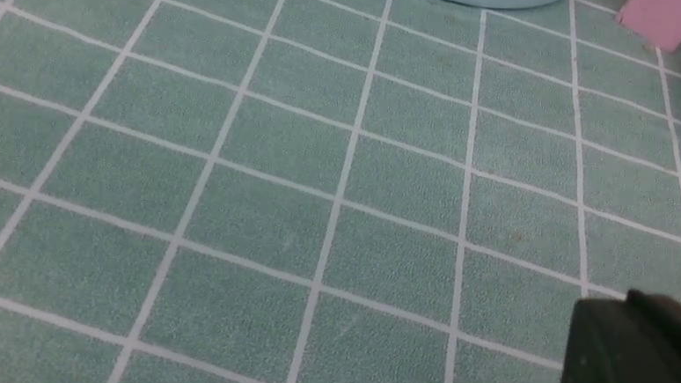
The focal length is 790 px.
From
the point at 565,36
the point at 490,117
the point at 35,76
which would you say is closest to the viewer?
the point at 35,76

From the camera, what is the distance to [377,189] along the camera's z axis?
0.941 feet

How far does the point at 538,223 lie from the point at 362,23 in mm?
120

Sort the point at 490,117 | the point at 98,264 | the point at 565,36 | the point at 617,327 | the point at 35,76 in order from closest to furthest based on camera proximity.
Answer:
the point at 617,327 < the point at 98,264 < the point at 35,76 < the point at 490,117 < the point at 565,36

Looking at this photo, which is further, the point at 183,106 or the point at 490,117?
the point at 490,117

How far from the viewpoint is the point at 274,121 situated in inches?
11.61

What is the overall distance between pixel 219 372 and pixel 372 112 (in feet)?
0.430

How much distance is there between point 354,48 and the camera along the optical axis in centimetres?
33.8

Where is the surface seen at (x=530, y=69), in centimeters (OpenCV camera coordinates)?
(8.7, -5.6, 36.6)

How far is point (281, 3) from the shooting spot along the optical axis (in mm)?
344

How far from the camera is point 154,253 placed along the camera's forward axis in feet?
0.794

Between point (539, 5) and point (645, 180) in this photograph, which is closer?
point (645, 180)

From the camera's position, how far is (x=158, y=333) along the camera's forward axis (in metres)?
0.225

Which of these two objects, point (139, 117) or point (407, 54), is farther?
point (407, 54)

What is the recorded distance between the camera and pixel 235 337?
0.231 metres

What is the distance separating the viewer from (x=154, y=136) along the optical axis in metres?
0.273

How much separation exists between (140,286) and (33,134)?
6.7 cm

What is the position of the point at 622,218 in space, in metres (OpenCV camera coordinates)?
(0.110, 0.010, 0.316)

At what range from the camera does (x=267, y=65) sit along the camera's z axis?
12.40 inches

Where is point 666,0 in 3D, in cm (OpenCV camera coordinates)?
(16.3, -9.6, 40.2)

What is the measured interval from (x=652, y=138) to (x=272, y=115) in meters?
0.175

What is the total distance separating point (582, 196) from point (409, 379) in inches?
4.76
